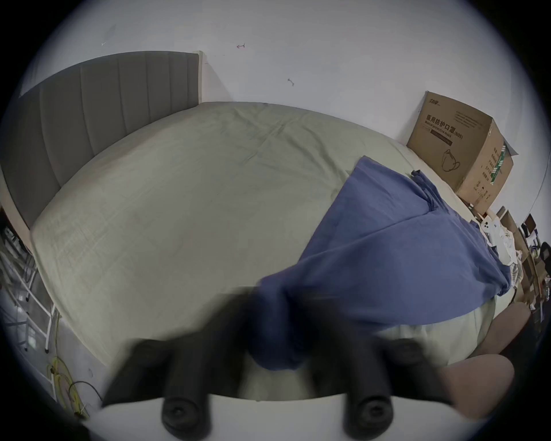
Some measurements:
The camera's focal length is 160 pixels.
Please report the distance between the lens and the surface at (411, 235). around 7.4 inches
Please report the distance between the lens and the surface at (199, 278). around 4.8 inches
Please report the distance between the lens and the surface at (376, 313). around 4.5 inches
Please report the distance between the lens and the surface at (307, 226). around 7.0 inches
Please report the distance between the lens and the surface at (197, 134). around 13.7 inches
